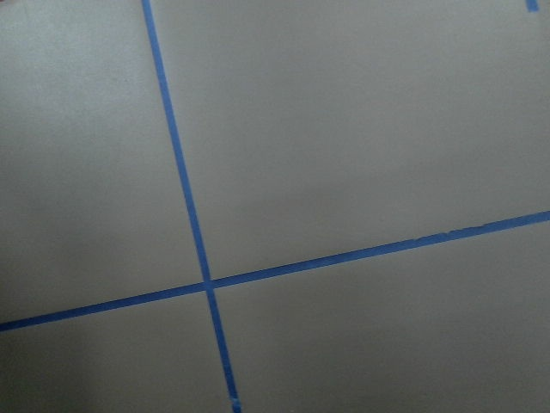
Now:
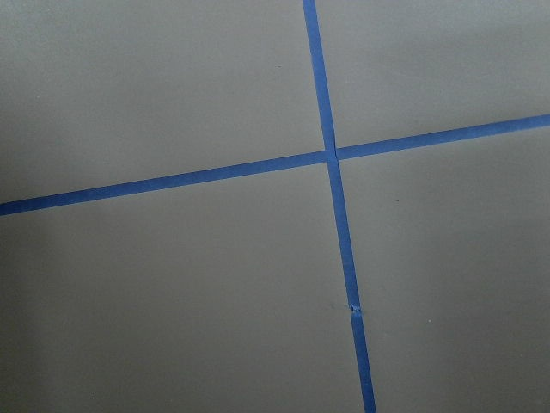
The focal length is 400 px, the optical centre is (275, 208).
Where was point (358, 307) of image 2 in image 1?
[237, 399]
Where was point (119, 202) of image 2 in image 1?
[70, 323]
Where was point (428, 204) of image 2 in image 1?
[281, 319]
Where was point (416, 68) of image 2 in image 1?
[263, 219]
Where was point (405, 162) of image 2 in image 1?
[261, 288]
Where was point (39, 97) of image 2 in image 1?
[20, 255]
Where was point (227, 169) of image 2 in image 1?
[138, 298]
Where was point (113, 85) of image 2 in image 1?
[64, 244]
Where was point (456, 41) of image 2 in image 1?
[291, 198]
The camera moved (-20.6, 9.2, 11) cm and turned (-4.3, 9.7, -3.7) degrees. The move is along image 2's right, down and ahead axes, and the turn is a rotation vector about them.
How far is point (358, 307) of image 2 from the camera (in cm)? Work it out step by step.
Same point in image 1: (237, 399)
Lens distortion: small
Corrected for the turn = (237, 399) rotated by (4.3, -9.7, 3.7) degrees = (158, 364)
Shift in x = 158 - 358 = -200 px
Pixels from centre = 158 - 275 = -117 px
Depth = (focal length × move right - pixels from centre × move ahead) / shift = (400 × (-20.6) - (-117) × 11) / (-200) = (-8240 - (-1287)) / (-200) = -6953 / (-200) = 34.8 cm
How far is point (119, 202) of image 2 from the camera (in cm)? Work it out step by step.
Same point in image 1: (70, 323)
Lens distortion: small
Corrected for the turn = (70, 323) rotated by (4.3, -9.7, 3.7) degrees = (-27, 285)
Shift in x = -27 - 119 = -146 px
Pixels from centre = -27 - 275 = -302 px
Depth = (focal length × move right - pixels from centre × move ahead) / shift = (400 × (-20.6) - (-302) × 11) / (-146) = (-8240 - (-3322)) / (-146) = -4918 / (-146) = 33.7 cm
